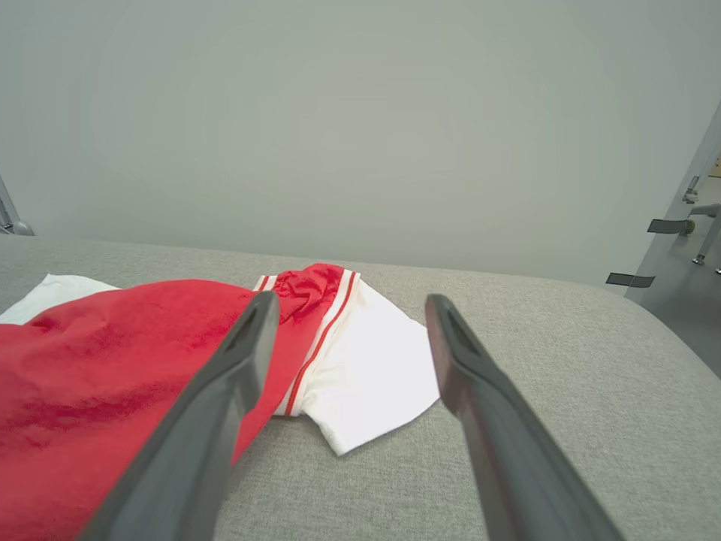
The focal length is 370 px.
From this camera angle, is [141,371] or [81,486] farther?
[141,371]

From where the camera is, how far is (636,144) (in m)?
0.485

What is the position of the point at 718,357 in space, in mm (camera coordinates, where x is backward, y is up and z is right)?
(-887, -205, 846)

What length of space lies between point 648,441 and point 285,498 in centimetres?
23.7

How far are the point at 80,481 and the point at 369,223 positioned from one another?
1.642ft

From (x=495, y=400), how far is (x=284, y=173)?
560 millimetres

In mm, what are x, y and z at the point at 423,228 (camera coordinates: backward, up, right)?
(-594, 67, 100)

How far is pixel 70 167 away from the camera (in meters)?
0.642

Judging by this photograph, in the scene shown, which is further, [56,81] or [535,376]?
[56,81]

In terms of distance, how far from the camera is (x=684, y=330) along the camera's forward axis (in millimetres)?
970

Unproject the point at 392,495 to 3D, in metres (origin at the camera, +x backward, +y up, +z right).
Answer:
(-0.201, -0.123, 0.017)

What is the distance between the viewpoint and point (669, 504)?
211mm

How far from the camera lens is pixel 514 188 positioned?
53.9 cm

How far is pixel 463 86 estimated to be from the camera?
1.574 feet

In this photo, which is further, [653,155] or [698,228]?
[698,228]

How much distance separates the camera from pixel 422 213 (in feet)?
1.903

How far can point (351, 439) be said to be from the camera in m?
0.216

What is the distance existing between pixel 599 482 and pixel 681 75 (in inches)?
18.86

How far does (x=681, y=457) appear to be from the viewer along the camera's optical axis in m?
0.240

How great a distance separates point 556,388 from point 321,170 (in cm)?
43.1

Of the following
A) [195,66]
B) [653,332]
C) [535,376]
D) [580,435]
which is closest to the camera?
[580,435]

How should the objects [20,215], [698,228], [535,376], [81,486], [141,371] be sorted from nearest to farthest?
[81,486] → [141,371] → [535,376] → [20,215] → [698,228]

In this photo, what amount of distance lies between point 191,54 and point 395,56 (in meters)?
0.292
